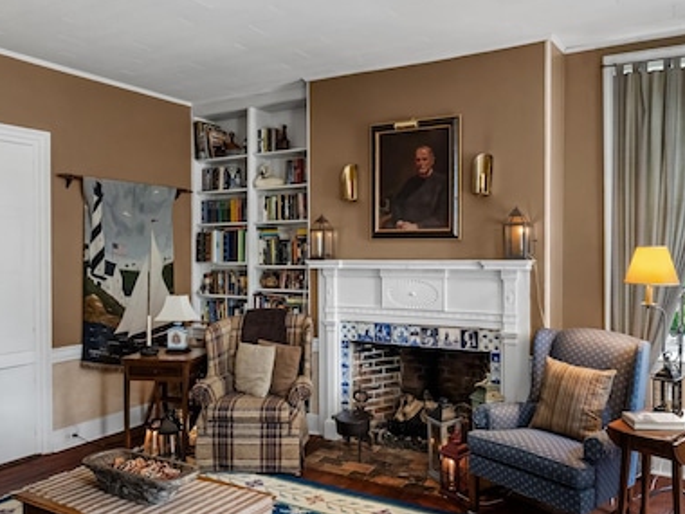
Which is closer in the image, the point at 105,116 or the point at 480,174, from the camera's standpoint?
the point at 480,174

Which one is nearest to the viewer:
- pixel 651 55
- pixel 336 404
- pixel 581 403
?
pixel 581 403

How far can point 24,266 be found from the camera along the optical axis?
14.2ft

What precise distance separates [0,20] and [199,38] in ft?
3.67

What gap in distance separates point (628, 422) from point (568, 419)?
1.19 ft

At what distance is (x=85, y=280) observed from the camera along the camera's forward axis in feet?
15.4

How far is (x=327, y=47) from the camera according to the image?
405 centimetres

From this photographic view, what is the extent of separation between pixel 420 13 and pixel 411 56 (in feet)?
2.42

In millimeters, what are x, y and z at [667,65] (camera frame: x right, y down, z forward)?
(2041, -1195, 3624)

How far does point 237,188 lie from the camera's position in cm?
544

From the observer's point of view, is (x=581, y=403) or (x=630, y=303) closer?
(x=581, y=403)

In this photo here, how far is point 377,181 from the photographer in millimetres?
4394

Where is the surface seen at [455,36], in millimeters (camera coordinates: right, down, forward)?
(726, -1402, 3780)

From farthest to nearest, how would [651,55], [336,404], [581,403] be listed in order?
[336,404], [651,55], [581,403]

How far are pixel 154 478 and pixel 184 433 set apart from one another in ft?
6.65

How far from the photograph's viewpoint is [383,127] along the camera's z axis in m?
4.36

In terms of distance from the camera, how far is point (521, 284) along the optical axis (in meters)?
3.82

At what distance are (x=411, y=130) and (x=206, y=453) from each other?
8.59ft

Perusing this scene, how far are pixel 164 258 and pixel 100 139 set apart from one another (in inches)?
43.5

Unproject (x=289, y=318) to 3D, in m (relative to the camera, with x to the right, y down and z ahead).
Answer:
(-0.39, 0.46, 4.51)

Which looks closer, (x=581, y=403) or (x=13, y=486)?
(x=581, y=403)

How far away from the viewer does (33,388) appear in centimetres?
438

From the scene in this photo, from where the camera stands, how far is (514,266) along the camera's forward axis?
3781 millimetres
